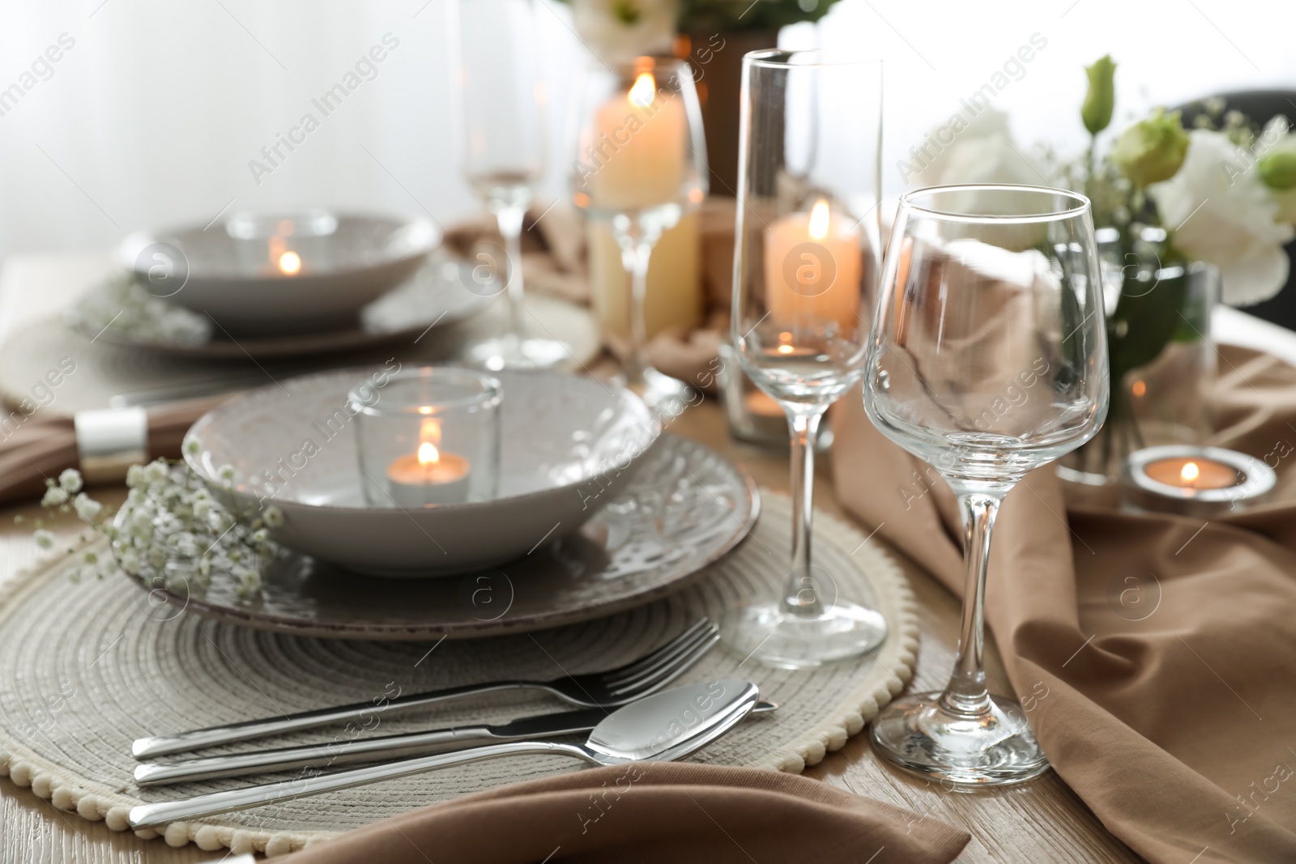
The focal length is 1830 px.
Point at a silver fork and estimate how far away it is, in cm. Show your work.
Location: (567, 691)
Edge pixels: (131, 747), (717, 639)
Size in pixels = √((717 - 131)² + (747 - 639)²) = 596 px
True size ≈ 20.2 cm
Distance = focal length × true size / size in pixels = 1830 × 20.2 / 596 = 62.0 cm
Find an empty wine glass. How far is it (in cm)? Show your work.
Location: (803, 310)
Edge pixels: (799, 667), (809, 56)
Size in pixels = √((809 - 799)² + (667 - 56)²) = 611 px
True size ≈ 21.7 cm
Distance = focal length × true size / size in pixels = 1830 × 21.7 / 611 = 65.0 cm
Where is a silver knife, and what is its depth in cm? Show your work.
Location: (373, 749)
Edge pixels: (135, 775), (773, 702)
Size in pixels = √((773 - 135)² + (775 - 702)²) = 642 px
True size ≈ 20.4 cm
Distance = focal length × true size / size in pixels = 1830 × 20.4 / 642 = 58.1 cm
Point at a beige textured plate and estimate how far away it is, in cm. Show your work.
Location: (530, 585)
Edge pixels: (157, 617), (758, 513)
Size in pixels = √((758 - 157)² + (617 - 513)²) = 610 px
True size ≈ 22.4 cm
Distance = focal length × true size / size in pixels = 1830 × 22.4 / 610 = 67.2 cm
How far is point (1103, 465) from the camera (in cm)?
79.0
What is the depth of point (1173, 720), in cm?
60.8
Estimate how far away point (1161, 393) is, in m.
0.803
